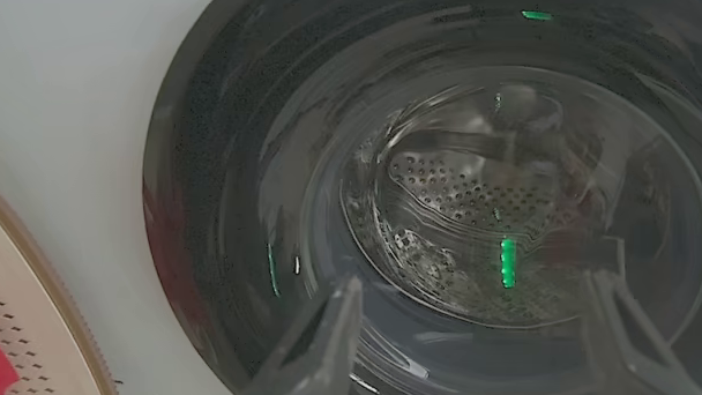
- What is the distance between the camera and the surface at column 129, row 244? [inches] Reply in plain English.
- The range from the camera to the surface at column 129, row 244 is 20.7in.
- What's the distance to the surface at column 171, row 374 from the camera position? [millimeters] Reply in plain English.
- In camera coordinates, the surface at column 171, row 374 has a depth of 592mm.
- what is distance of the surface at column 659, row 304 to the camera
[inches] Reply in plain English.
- In this image, the depth of the surface at column 659, row 304 is roughly 16.0in.
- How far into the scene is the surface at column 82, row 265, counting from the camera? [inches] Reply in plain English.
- The camera is separated from the surface at column 82, row 265 by 21.8in.
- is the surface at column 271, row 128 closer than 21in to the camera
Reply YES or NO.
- YES
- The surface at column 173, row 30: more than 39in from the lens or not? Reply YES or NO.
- NO
